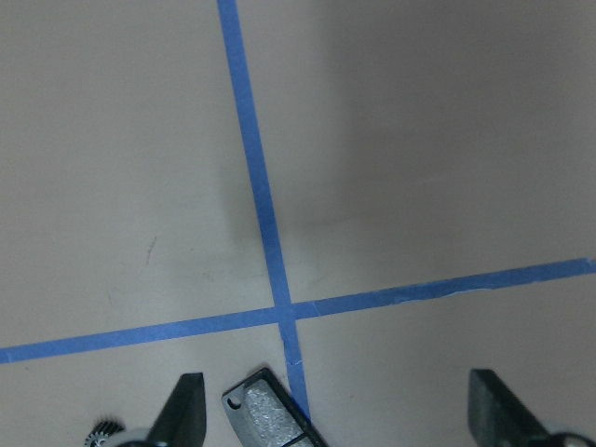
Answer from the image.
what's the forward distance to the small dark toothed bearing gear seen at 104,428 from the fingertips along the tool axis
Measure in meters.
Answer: Roughly 0.093 meters.
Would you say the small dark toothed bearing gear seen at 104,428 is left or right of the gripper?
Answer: Left.
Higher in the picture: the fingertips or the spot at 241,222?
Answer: The spot at 241,222.
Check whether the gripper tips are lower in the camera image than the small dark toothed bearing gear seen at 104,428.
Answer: No.
